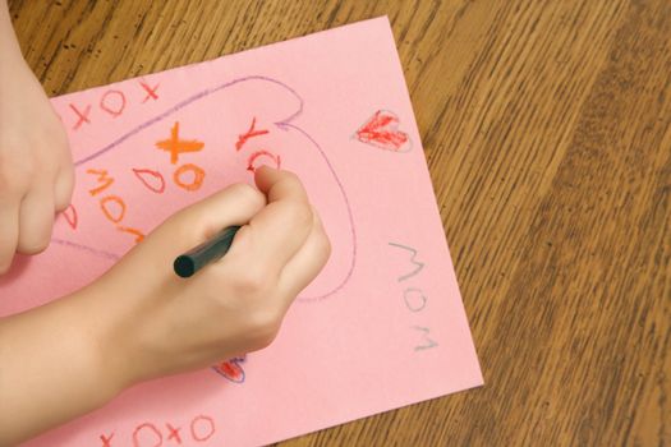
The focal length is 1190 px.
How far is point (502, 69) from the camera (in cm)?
75.3
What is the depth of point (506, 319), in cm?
74.6
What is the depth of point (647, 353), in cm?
74.9
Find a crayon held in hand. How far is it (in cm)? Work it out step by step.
Location: (205, 253)
Endpoints: (175, 272), (239, 227)
Size in the image = √((239 - 175)² + (272 - 227)²) = 78 px
Real size ≈ 4.1 cm
Depth = focal length · real size / size in the image = 1190 · 4.1 / 78 = 62.6 cm
